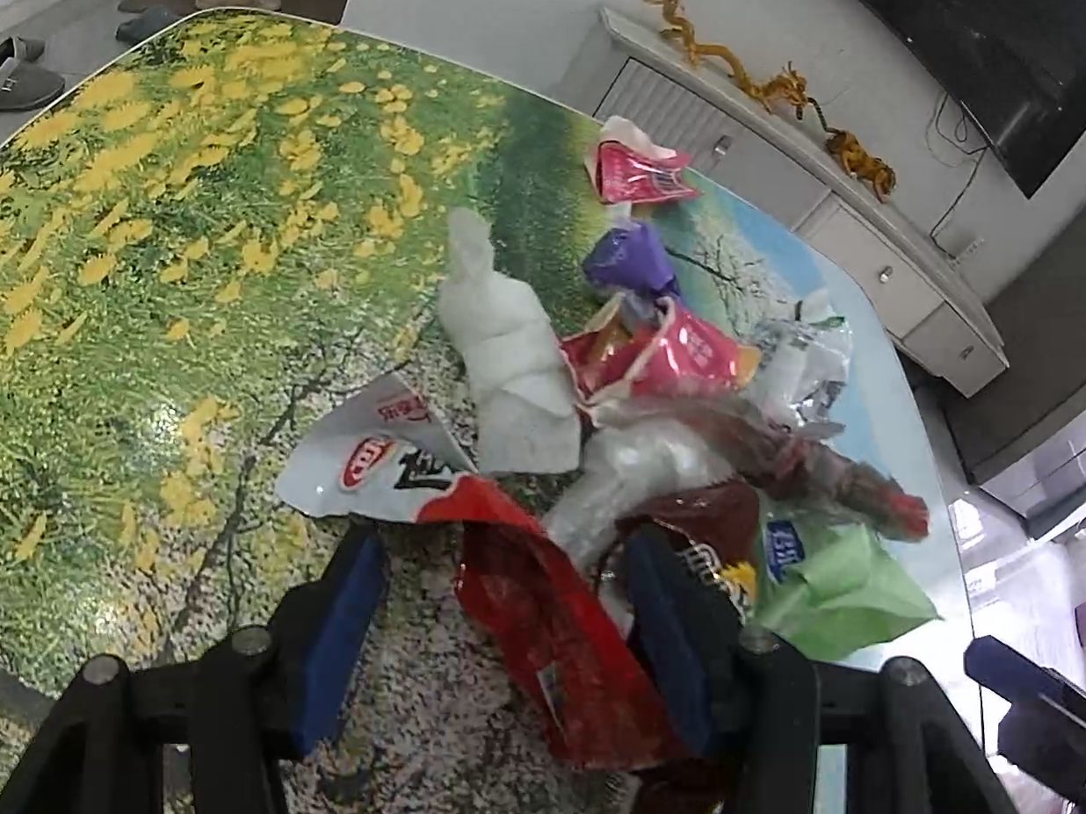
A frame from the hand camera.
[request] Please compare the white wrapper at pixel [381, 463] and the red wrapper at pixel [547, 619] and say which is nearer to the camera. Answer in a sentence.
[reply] The red wrapper is closer.
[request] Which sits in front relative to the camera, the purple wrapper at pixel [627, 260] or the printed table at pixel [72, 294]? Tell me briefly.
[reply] The printed table.
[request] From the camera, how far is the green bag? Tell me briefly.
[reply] 123 mm from the camera.
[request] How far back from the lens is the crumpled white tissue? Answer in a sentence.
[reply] The camera is 156 mm from the crumpled white tissue.
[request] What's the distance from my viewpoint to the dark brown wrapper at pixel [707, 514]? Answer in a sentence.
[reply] Its depth is about 133 mm.
